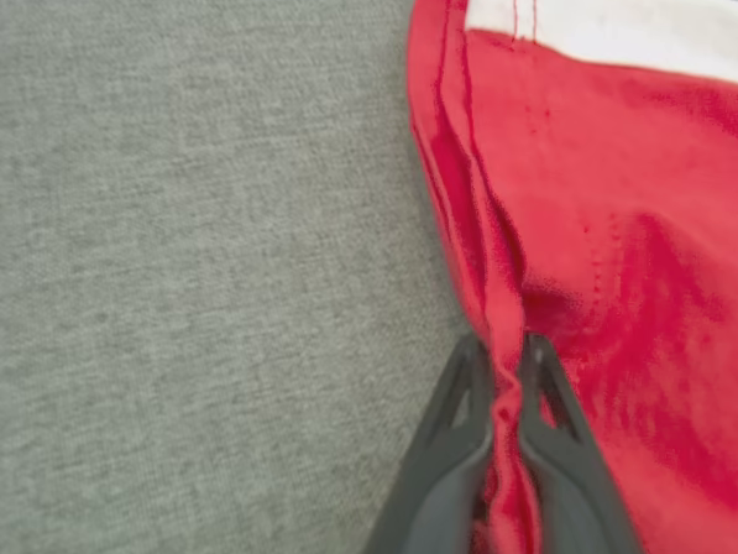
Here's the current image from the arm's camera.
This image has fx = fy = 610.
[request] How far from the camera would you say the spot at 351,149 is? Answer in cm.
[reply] Approximately 13.5 centimetres.
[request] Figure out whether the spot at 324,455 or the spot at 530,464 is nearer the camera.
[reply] The spot at 530,464, it seems.
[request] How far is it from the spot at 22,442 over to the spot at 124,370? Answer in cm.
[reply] Estimated: 1.7 centimetres.
